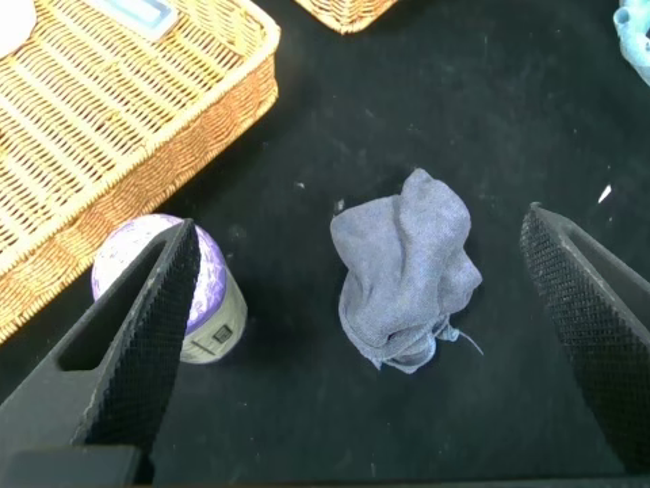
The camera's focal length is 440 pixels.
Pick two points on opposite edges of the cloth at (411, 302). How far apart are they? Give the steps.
Physical size ≈ 11.8 cm
Edge pixels: (391, 195), (423, 364)
Size in pixels = √((423 - 391)² + (364 - 195)²) = 172 px
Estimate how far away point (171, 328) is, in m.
0.099
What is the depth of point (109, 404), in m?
0.069
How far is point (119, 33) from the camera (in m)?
0.374
